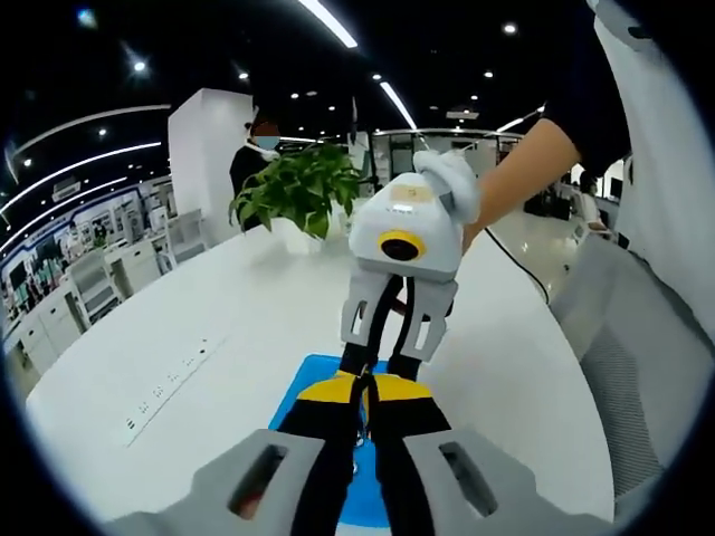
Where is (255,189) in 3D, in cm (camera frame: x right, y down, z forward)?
(-29.5, -21.9, 57.5)

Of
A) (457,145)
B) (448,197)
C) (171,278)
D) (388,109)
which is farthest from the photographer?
(457,145)

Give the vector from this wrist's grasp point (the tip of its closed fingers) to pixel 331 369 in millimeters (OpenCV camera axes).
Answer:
(-39, 53, 131)

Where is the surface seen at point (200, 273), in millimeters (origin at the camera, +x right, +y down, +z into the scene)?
(-554, 14, 671)

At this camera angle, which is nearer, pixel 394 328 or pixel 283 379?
pixel 283 379

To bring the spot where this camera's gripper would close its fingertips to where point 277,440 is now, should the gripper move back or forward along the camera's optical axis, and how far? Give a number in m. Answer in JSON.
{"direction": "back", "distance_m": 0.065}

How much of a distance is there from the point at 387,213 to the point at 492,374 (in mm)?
250

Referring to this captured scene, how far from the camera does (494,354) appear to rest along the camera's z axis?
0.274 m

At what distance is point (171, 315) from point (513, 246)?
146.68 inches

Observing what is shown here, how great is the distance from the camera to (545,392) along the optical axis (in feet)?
0.629

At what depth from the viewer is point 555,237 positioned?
3185mm

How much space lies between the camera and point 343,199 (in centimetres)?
63.3

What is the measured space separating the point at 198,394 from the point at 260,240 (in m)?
0.796

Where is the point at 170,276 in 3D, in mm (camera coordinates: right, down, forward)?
(-729, 28, 677)

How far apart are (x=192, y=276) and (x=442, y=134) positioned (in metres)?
6.006

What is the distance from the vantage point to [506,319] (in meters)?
0.335

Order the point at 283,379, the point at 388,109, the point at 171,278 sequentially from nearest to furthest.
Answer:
the point at 283,379 → the point at 171,278 → the point at 388,109

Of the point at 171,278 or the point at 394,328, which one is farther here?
the point at 171,278

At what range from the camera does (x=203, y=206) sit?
2.444 metres

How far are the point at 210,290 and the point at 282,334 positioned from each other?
1.071 feet

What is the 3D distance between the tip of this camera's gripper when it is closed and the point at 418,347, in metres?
0.055

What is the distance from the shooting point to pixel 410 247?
0.445 feet

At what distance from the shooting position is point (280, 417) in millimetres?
175

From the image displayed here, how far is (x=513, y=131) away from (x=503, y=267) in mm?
6260

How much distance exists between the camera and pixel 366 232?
0.461ft

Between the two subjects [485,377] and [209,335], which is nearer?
[485,377]

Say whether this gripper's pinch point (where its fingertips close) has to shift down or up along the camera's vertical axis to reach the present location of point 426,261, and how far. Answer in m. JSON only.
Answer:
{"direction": "up", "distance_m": 0.063}
